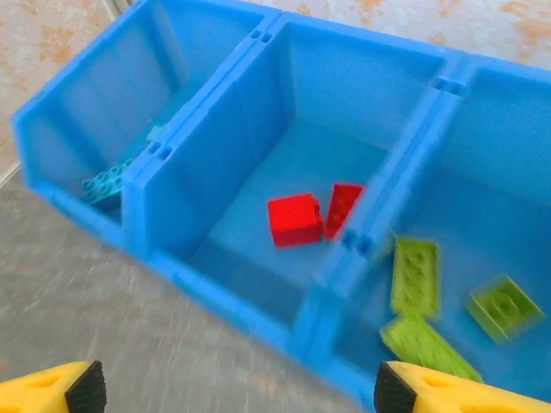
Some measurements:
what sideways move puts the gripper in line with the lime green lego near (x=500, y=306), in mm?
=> 187 millimeters right
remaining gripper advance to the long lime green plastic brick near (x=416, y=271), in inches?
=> 7.4 inches
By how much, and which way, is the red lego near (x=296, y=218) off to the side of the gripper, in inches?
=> 1.9 inches right
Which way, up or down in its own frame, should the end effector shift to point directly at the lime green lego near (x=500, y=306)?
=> down
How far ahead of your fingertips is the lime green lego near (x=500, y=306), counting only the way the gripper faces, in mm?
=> 158 millimeters
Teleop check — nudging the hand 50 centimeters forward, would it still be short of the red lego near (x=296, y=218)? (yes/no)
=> no
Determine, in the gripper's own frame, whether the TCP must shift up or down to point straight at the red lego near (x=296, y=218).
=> down
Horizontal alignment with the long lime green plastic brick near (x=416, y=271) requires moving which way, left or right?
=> right
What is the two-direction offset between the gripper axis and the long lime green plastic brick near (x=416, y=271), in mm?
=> 136 millimeters right and 85 millimeters down
